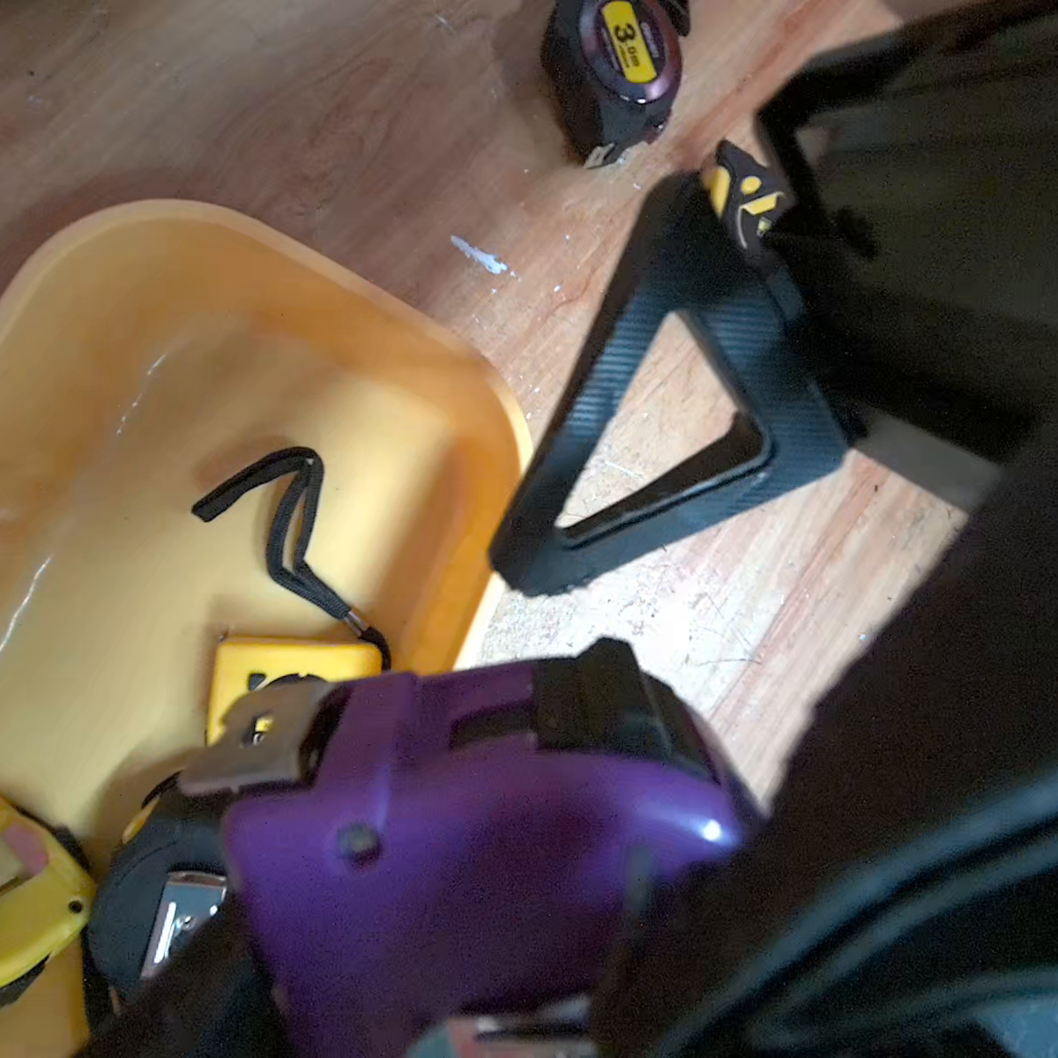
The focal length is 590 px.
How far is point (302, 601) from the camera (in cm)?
24.4
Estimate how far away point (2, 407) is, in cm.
18.4
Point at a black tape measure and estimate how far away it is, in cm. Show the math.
Position in the image: (613, 41)
Edges: (554, 83), (679, 83)
Apparent span = 679 − 554 = 125 px
Actual span ≈ 5.7 cm
Distance = focal length × actual span / apparent span = 590 × 5.7 / 125 = 26.9 cm
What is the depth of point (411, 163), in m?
0.270
